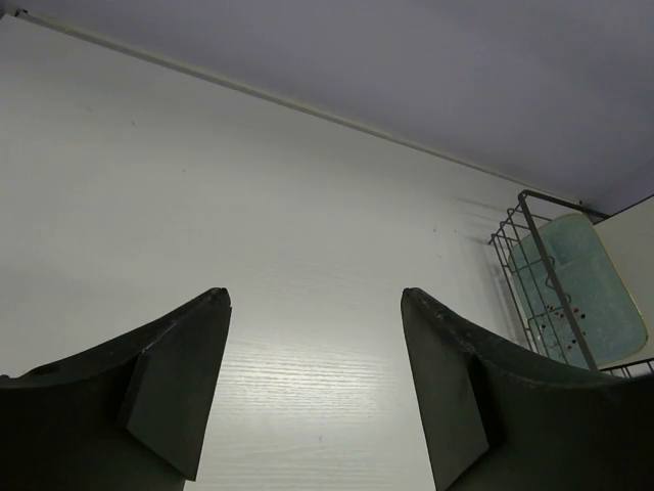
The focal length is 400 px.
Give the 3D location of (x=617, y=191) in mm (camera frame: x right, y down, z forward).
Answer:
(646, -133, 887)

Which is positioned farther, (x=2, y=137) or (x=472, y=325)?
(x=2, y=137)

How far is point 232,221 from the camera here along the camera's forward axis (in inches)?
18.86

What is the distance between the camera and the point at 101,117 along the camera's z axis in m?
0.482

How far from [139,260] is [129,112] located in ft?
0.727

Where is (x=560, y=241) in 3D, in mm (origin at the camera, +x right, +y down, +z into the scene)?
(329, -13, 567)

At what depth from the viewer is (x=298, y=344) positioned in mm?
429

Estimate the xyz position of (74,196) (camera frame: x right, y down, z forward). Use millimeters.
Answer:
(-265, -56, 410)

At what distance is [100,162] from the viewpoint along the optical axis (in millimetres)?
446

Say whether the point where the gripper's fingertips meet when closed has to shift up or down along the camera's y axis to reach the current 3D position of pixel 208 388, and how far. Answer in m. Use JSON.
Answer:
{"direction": "down", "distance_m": 0.026}

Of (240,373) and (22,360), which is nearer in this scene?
(22,360)

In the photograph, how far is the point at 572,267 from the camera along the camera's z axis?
547mm

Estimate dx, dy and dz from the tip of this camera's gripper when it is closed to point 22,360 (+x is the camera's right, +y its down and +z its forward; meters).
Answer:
(-0.239, 0.071, 0.166)

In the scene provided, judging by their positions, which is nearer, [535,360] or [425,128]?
[535,360]

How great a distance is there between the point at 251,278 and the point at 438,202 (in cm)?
38.4

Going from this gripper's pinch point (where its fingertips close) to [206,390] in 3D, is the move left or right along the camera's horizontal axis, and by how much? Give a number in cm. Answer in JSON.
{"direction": "left", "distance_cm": 3.2}

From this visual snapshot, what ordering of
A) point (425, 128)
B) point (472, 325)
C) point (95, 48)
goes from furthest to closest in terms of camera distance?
point (425, 128)
point (95, 48)
point (472, 325)

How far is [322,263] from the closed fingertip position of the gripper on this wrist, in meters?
0.352

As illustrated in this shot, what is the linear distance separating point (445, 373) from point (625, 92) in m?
0.846

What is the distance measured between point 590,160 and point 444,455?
3.090 feet

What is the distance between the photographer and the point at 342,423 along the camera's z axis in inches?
15.80

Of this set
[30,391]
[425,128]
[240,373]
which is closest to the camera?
[30,391]

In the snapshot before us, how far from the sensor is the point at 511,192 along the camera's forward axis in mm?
820

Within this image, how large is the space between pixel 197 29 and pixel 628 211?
0.684 m

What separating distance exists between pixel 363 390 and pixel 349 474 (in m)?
0.084

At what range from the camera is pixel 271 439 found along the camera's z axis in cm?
36.6

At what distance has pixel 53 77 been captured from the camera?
485mm
